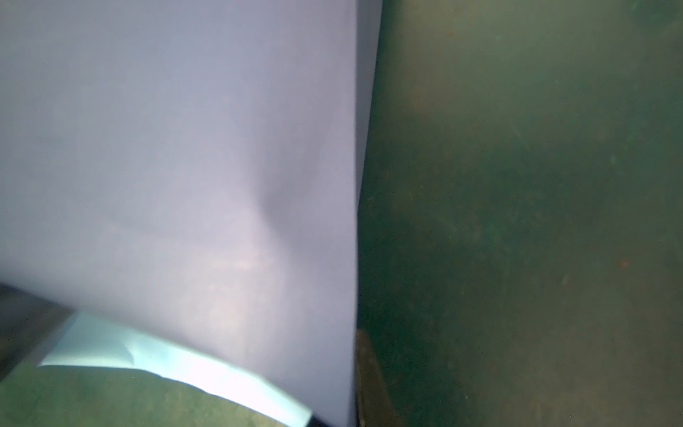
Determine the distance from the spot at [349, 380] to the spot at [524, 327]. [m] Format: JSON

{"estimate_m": 0.072}

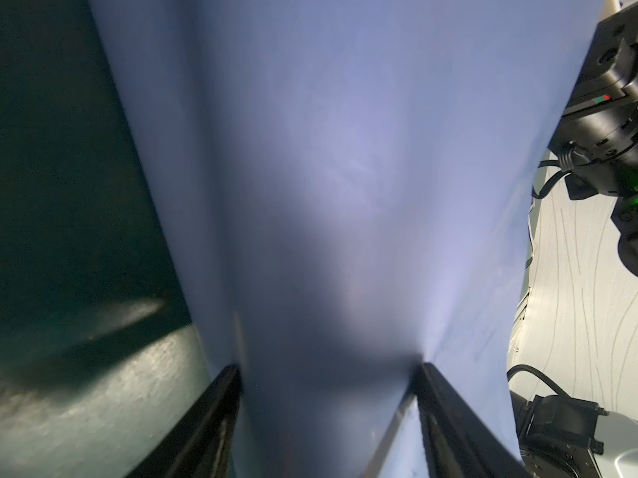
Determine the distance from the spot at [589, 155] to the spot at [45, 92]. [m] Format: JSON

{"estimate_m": 0.283}

